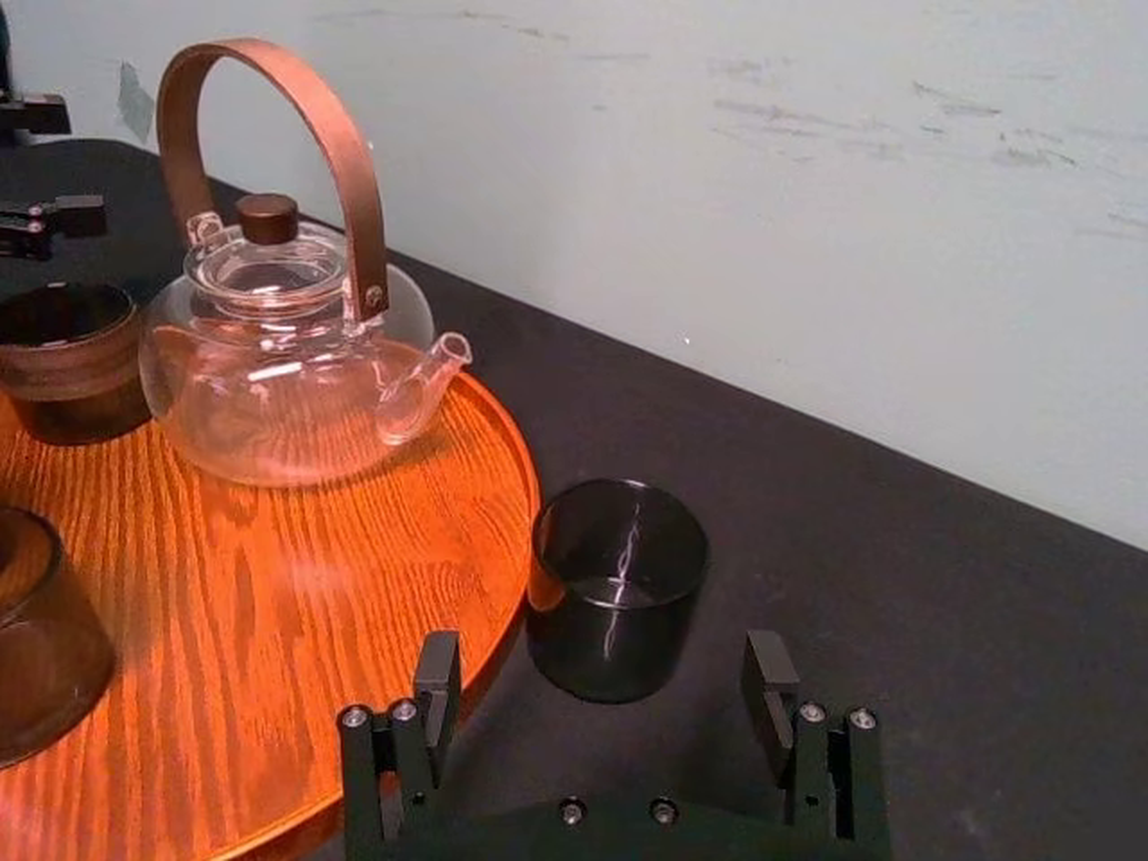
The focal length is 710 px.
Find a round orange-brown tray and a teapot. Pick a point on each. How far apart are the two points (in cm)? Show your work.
Round orange-brown tray: pixel (257, 608), depth ≈ 28.5 cm
Teapot: pixel (293, 366), depth ≈ 30.6 cm
Gap across the image ≈ 10.1 cm
Depth gap = 30.6 - 28.5 = 2.1 cm
Total distance = √(gap across the image² + depth gap²) = √(10.1² + 2.1²) = 10.3 cm
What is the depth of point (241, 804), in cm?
22.3
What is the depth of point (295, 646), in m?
0.272
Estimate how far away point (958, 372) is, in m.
0.383
